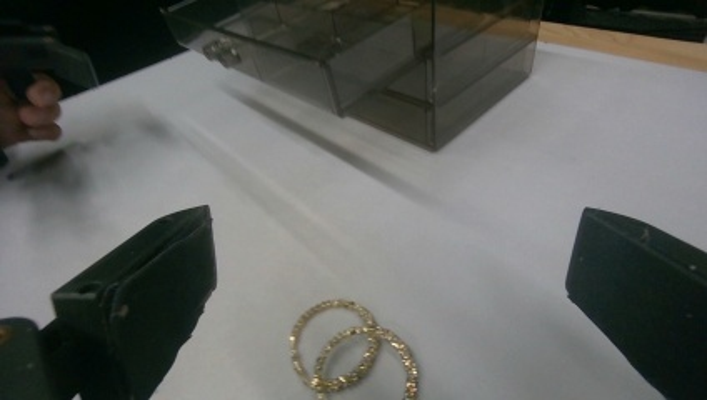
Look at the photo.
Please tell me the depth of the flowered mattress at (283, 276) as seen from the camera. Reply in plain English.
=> There isn't a flowered mattress in this view.
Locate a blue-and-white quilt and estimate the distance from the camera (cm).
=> I can't see the blue-and-white quilt here.
Please report the distance between the lens and the spot at (222, 130). Reply in plain English.
=> The camera is 33.5 centimeters from the spot at (222, 130).
Where in the image can you see the box?
=> (359, 50)
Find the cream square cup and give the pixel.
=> I'd need a view that shows the cream square cup, and this one doesn't.
